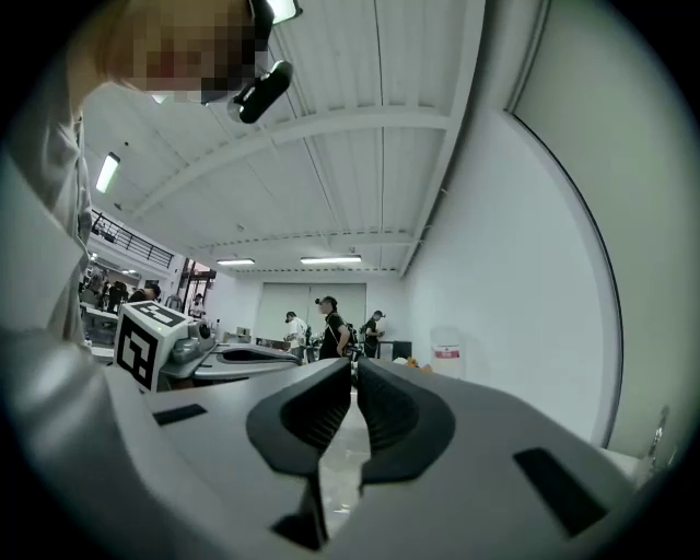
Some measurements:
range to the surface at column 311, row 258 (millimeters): 3050
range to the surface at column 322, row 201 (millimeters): 2145
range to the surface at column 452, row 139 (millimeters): 1006
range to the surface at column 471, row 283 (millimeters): 1189
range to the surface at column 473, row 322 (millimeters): 1137
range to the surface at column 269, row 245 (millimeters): 3094
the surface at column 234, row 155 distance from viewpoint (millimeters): 1165
